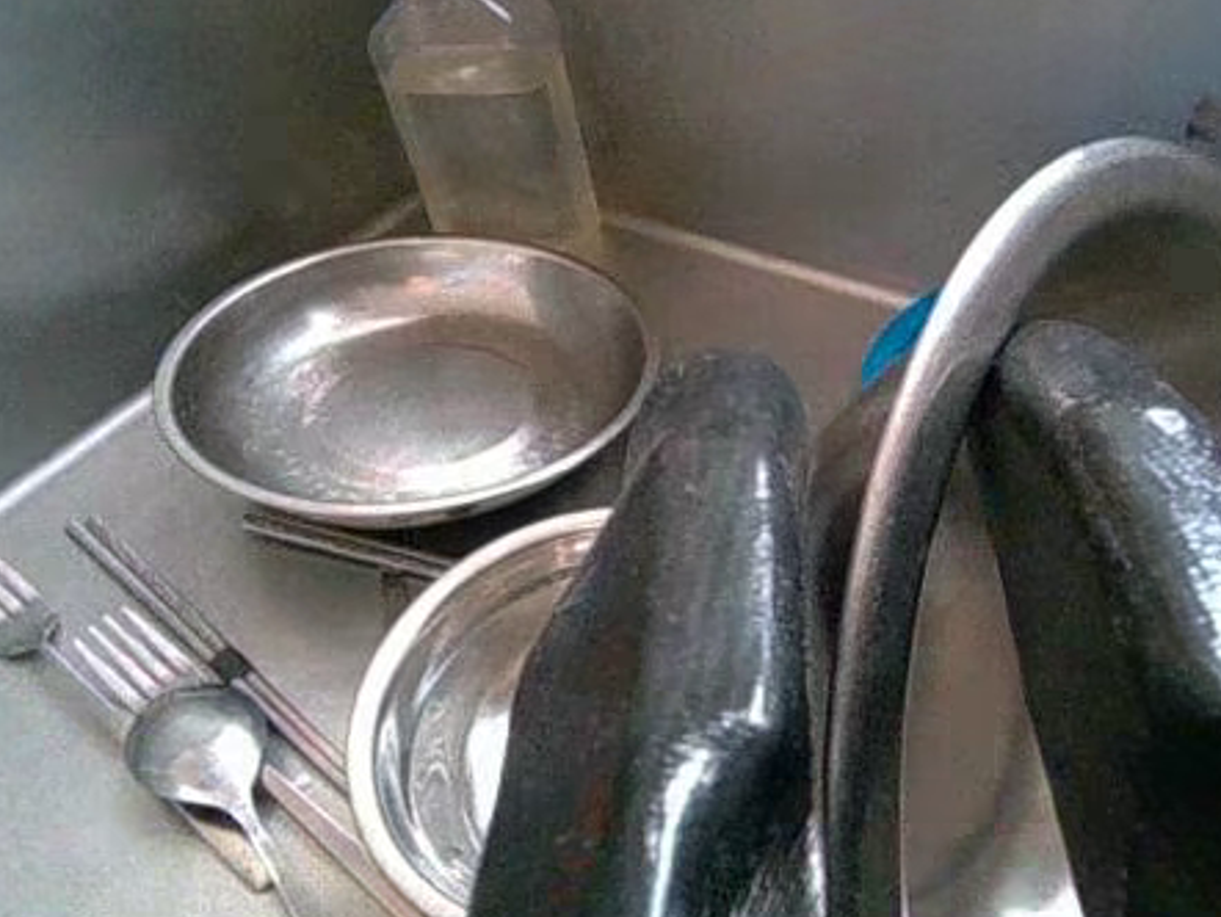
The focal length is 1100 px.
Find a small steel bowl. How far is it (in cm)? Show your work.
Pixel: (437, 686)
Endpoints: (386, 875), (506, 536)
Size in pixels = sqrt((506 - 386)**2 + (875 - 536)**2) = 360 px
Actual size ~ 10.6 cm
Distance from the camera = focal length * actual size / size in pixels = 1100 * 10.6 / 360 = 32.4 cm
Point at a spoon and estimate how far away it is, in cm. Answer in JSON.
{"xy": [194, 744], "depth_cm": 33.6}
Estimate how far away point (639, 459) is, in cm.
7.7
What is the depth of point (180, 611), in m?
0.38
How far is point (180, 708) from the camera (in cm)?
34.4
